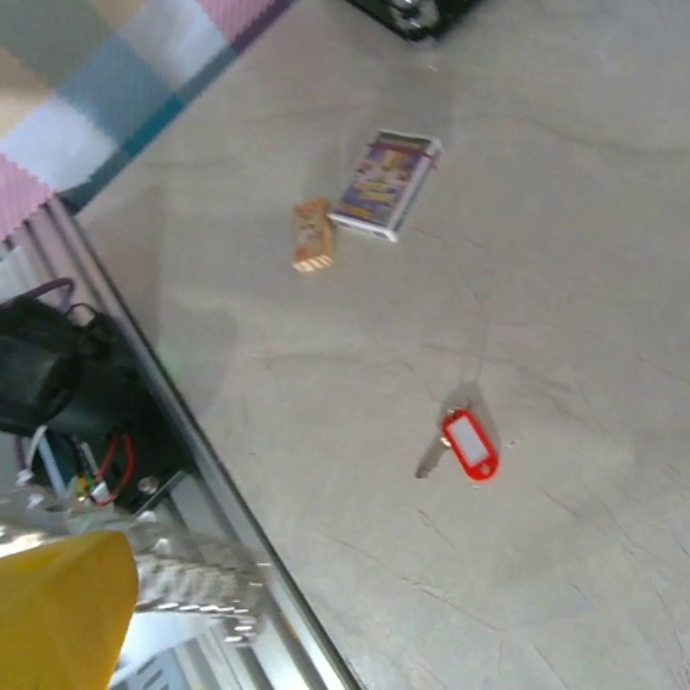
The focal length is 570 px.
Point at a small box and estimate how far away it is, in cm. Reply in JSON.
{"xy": [394, 164], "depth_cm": 44.5}
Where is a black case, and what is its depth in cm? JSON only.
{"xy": [417, 22], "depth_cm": 47.3}
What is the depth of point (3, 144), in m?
0.580
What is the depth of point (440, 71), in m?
0.491
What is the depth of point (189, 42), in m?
0.626
